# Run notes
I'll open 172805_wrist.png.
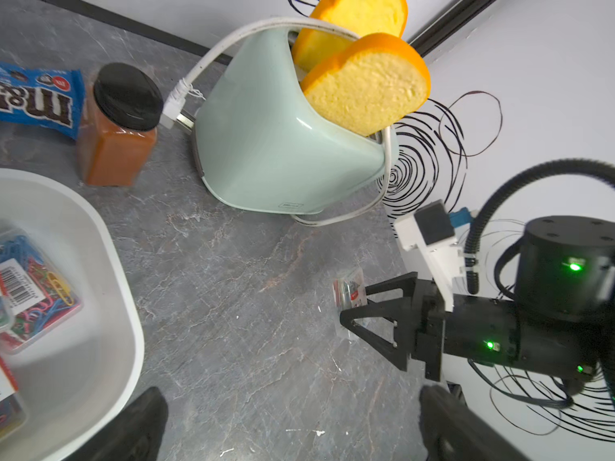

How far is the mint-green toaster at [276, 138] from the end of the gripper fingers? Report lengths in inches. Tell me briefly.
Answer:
Looks like 8.3 in.
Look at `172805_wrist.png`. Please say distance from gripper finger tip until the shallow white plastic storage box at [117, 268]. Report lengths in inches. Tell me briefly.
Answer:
6.3 in.
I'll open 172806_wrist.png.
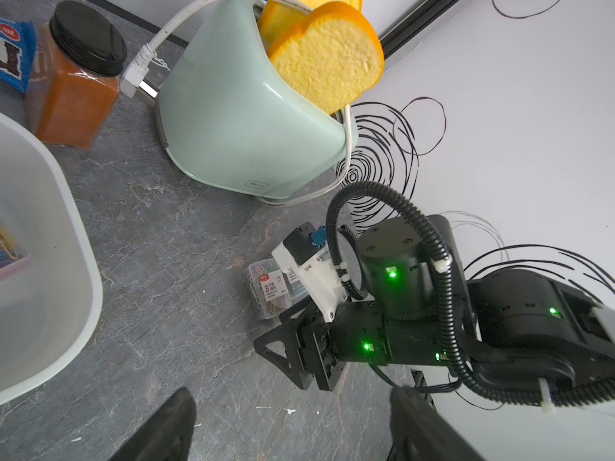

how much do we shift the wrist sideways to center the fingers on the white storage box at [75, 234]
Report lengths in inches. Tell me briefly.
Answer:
Maybe 5.6 in to the left.
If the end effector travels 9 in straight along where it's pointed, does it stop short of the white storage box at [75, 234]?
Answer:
Nope
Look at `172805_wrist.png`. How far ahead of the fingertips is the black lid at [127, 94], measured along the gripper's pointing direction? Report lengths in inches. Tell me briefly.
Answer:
Close to 6.0 in.
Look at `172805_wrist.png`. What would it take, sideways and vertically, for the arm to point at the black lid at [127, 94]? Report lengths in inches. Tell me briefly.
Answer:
The move is 4.5 in to the left and 3.6 in up.
